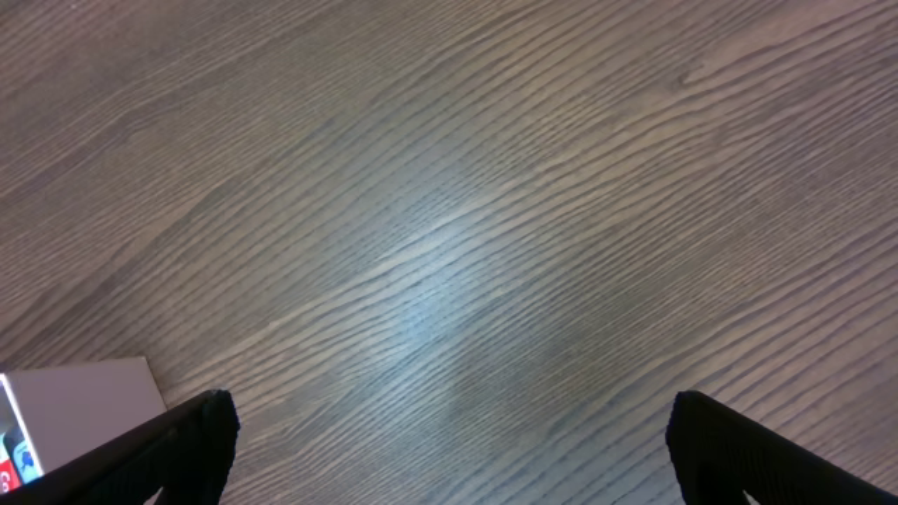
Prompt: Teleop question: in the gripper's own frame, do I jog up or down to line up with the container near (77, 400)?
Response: down

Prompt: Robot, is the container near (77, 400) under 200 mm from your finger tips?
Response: no

